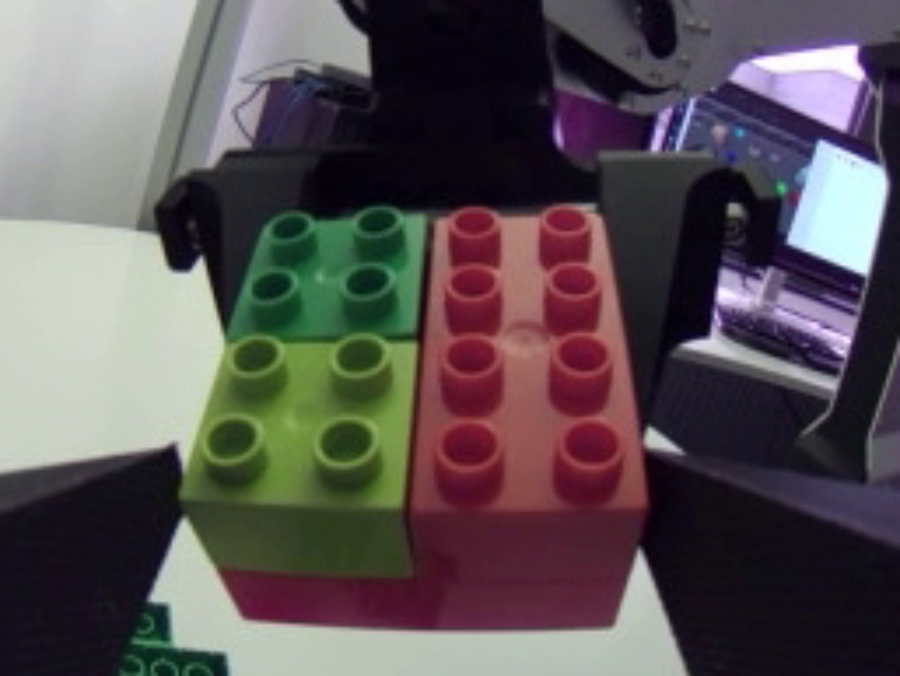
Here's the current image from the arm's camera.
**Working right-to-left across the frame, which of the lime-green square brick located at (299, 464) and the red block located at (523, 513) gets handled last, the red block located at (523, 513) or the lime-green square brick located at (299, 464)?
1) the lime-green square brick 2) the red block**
1

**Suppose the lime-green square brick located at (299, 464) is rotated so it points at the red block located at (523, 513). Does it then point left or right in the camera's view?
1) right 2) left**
1

